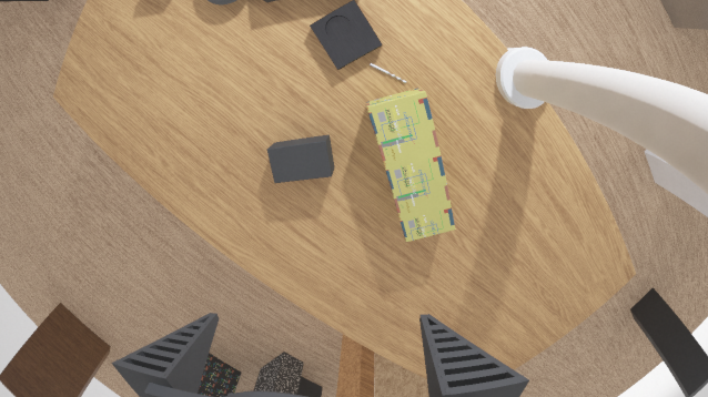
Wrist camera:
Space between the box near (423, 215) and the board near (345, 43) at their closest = 5.8 centimeters
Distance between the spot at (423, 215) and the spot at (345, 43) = 25.2 centimeters
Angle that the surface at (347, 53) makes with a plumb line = 90 degrees
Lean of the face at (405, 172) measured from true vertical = 90 degrees
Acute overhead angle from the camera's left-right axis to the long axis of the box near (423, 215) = 72 degrees
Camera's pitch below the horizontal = 66 degrees
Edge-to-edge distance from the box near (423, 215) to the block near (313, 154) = 6.5 centimeters
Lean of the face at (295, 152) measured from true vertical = 90 degrees
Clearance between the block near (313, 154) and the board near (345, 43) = 9.3 centimeters
